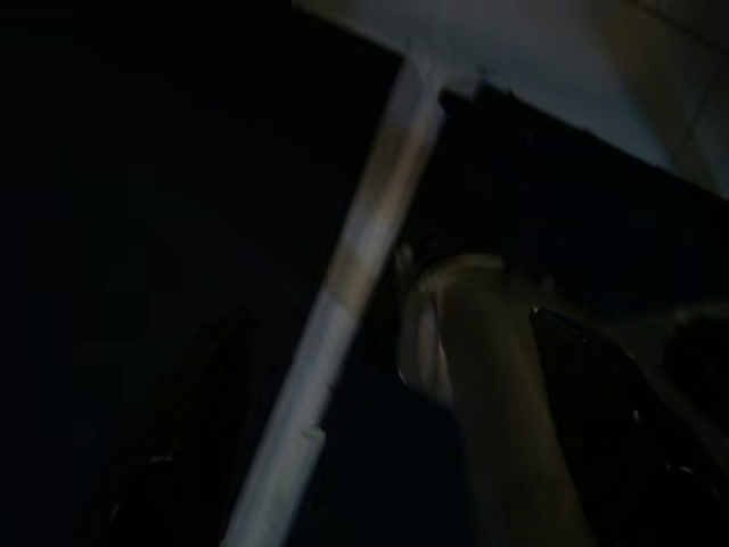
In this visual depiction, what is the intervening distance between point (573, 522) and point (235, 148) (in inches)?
22.34

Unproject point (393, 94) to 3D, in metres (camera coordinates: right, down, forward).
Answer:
(0.030, -0.232, 0.592)

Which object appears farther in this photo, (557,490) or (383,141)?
(383,141)

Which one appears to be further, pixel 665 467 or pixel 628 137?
pixel 628 137

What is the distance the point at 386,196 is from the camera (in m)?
0.61

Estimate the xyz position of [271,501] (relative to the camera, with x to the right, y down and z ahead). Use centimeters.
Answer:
(-13.5, 31.3, 63.0)

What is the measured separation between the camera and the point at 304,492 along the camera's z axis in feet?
2.07

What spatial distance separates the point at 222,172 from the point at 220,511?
542mm

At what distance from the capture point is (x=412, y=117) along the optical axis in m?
0.60

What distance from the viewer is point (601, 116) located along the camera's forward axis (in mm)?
633

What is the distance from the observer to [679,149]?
25.95 inches

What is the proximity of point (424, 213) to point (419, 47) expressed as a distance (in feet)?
0.69

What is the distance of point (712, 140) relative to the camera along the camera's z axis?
2.184 feet

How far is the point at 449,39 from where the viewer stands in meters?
0.59

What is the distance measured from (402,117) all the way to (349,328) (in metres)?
0.29

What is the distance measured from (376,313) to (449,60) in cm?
34.4

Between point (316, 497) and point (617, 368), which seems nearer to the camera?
point (617, 368)

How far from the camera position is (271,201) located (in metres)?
0.59

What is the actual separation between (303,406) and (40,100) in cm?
48.9

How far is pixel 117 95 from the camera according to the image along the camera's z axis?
1.773 ft

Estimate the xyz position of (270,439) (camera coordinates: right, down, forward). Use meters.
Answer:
(-0.134, 0.223, 0.618)
